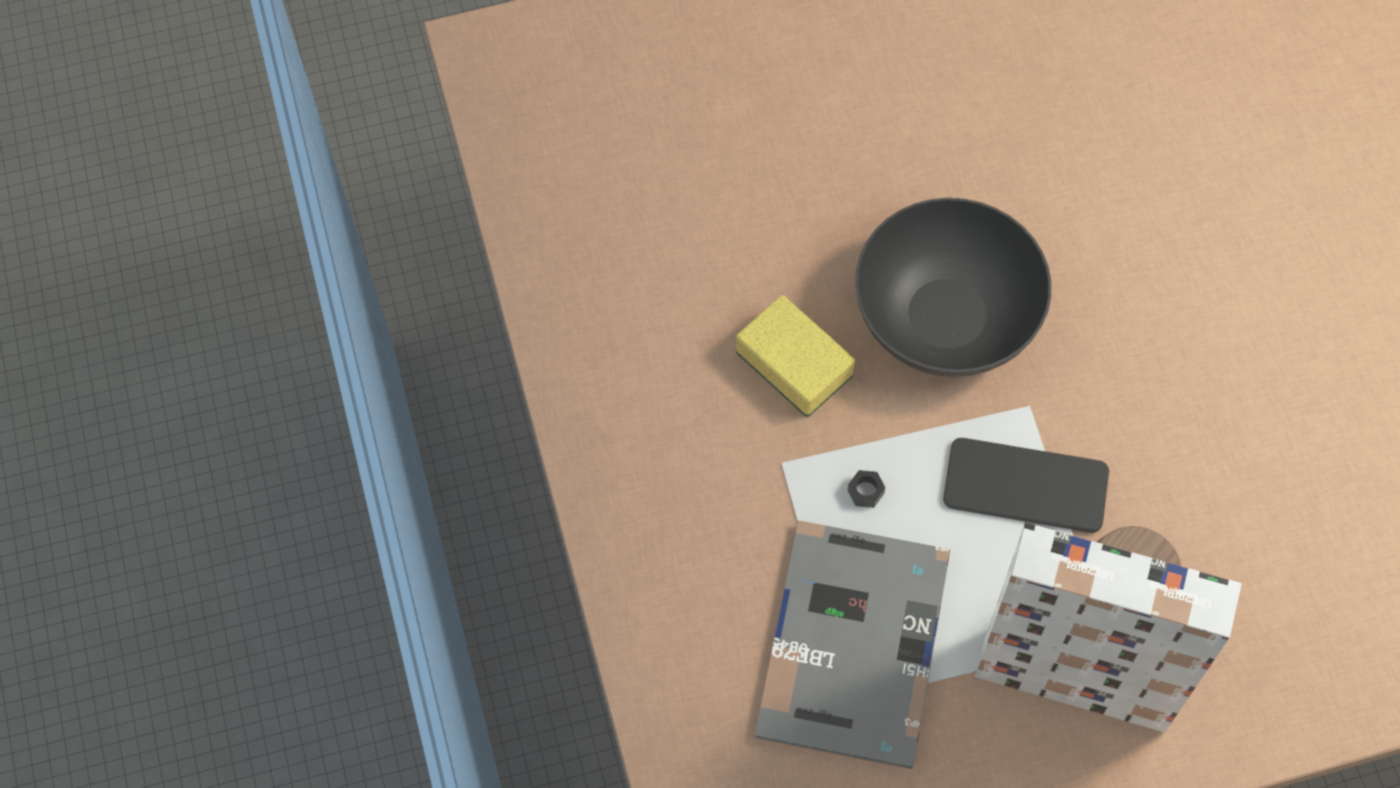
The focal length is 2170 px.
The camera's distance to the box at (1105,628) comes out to 1.8 meters.
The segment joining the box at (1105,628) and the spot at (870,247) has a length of 0.5 meters.
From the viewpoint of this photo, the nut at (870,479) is 2.1 meters away.
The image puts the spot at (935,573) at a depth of 2.1 meters.
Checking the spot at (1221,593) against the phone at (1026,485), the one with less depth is the spot at (1221,593).
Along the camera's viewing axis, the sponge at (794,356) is 2.2 meters out.
